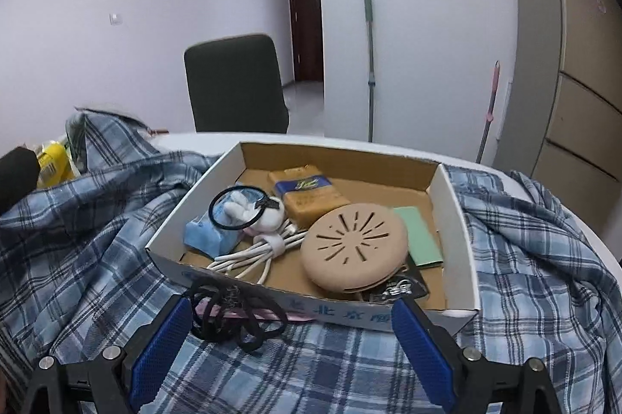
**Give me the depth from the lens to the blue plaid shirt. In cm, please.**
13.6 cm

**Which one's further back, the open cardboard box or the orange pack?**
The orange pack

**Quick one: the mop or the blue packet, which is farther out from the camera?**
The mop

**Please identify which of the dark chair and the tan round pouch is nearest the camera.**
The tan round pouch

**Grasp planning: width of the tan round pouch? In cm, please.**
7.8 cm

